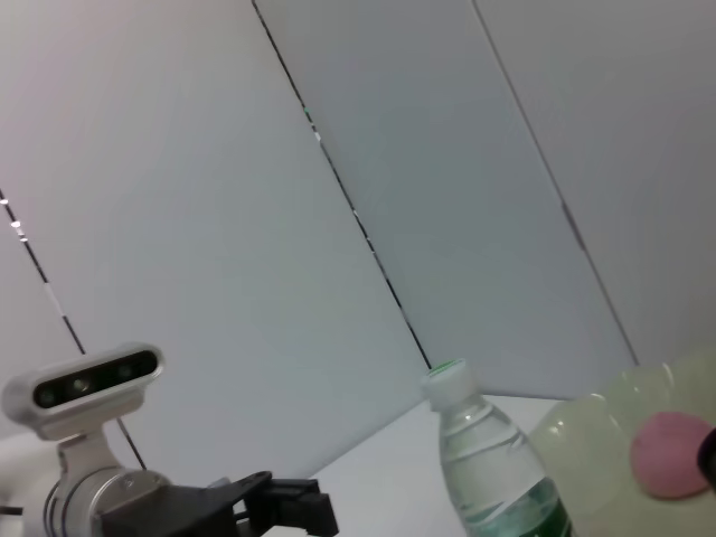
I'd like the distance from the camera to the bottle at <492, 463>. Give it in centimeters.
The camera is 38.6 cm from the bottle at <492, 463>.
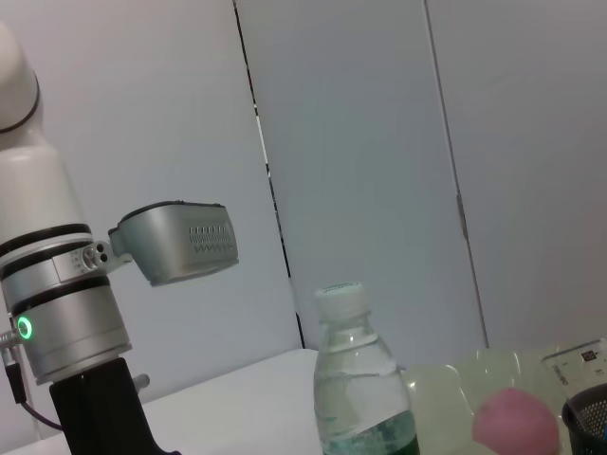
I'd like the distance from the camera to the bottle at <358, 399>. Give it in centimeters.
The camera is 33.8 cm from the bottle at <358, 399>.
